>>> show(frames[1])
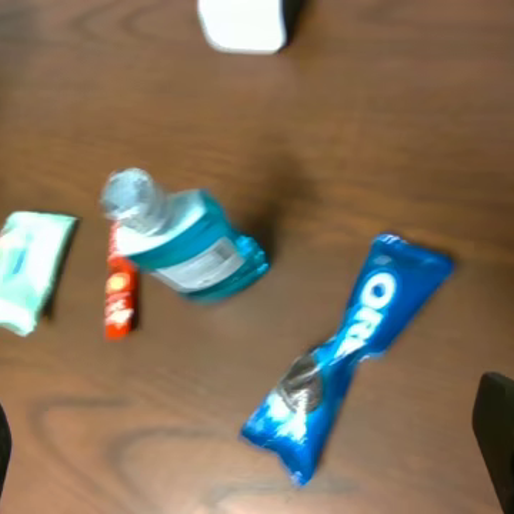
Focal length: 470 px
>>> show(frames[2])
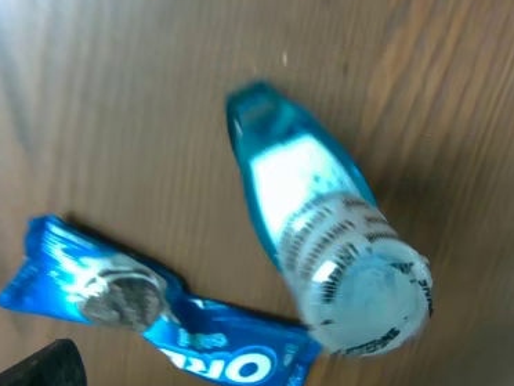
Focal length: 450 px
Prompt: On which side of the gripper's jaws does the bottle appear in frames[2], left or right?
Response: right

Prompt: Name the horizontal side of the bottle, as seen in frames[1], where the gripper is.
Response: right

